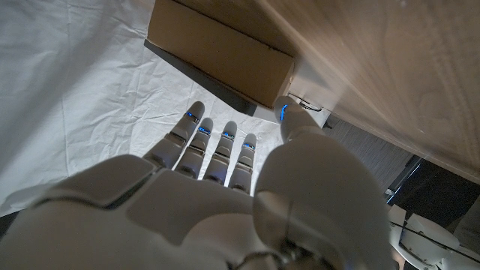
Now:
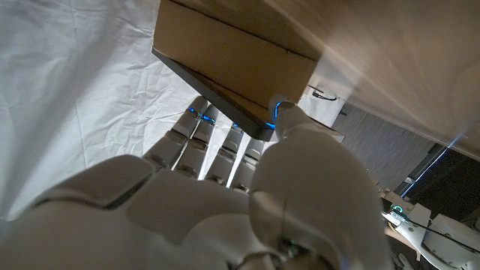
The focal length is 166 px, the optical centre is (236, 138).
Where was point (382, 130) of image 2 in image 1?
[365, 143]
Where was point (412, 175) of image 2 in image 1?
[392, 187]
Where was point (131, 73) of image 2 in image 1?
[123, 71]
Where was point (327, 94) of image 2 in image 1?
[313, 106]
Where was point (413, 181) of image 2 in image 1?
[393, 192]
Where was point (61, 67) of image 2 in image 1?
[50, 60]
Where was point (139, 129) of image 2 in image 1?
[127, 128]
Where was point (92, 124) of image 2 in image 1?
[78, 120]
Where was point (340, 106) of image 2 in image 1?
[325, 118]
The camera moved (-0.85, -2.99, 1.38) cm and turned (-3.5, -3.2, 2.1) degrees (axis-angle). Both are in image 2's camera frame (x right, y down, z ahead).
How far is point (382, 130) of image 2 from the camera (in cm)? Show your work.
Same point in image 1: (365, 143)
Lens distortion: small
Without the rotation = (365, 143) rotated by (3.5, 3.2, -2.1) degrees = (381, 128)
Parallax in y = 128 - 130 = -2 px, too small to triangulate
Estimated depth ~ 168.4 cm
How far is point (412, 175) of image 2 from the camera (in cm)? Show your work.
Same point in image 1: (392, 187)
Lens distortion: small
Without the rotation = (392, 187) rotated by (3.5, 3.2, -2.1) degrees = (409, 172)
Parallax in x = 409 - 412 = -3 px, too small to triangulate
Estimated depth ~ 145.0 cm
